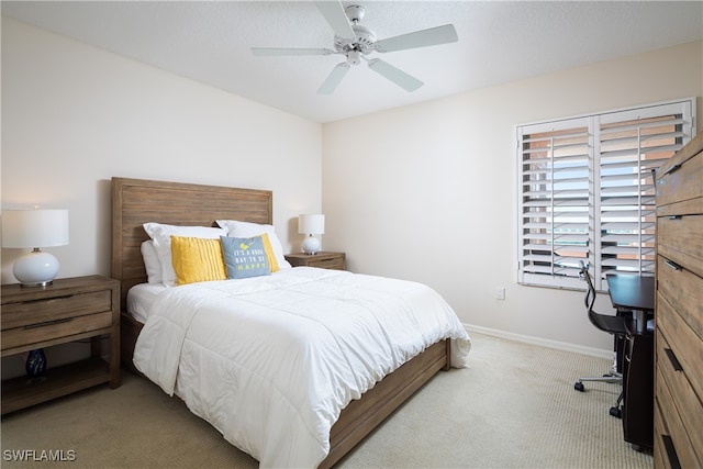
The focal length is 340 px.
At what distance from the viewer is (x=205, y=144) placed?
3555mm

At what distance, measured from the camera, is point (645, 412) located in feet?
5.79

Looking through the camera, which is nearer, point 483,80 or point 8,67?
point 8,67

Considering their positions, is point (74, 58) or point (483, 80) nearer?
point (74, 58)

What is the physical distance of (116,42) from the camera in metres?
2.70

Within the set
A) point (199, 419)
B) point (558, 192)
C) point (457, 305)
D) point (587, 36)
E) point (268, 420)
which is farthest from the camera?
point (457, 305)

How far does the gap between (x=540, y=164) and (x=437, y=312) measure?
191 centimetres

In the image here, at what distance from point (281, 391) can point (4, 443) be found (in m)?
1.67

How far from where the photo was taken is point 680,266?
4.09ft

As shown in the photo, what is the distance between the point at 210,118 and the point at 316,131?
1.66 metres

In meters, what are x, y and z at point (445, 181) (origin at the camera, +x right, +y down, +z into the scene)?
(1.06, -0.59, 3.86)

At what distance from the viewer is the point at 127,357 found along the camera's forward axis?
8.77ft

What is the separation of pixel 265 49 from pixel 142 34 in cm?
112

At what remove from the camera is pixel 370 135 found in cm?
445

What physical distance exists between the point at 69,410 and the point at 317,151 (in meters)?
3.82

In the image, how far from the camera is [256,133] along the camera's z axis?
13.3ft

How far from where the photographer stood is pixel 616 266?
2.91 metres

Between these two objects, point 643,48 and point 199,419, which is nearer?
point 199,419

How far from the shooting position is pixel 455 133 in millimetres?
3770

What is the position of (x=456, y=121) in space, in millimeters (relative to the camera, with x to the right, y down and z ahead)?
(1151, -1241, 3760)

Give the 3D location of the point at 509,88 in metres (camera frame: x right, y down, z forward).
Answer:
(1.59, -1.47, 3.45)

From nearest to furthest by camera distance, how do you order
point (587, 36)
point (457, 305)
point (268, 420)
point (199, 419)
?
point (268, 420) → point (199, 419) → point (587, 36) → point (457, 305)

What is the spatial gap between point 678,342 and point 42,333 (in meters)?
3.24
